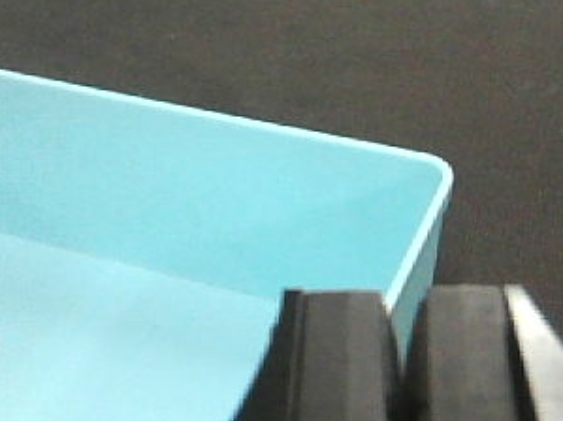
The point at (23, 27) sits 70.5 cm from the camera.
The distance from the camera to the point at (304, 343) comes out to 9.9 cm.
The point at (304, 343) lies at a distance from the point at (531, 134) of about 48.8 cm.
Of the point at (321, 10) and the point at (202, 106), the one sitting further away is the point at (321, 10).
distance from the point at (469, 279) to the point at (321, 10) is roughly 30.3 cm
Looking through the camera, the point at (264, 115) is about 59.5 cm away.
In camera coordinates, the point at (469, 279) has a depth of 47.0 cm.
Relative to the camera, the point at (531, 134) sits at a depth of 56.0 cm.
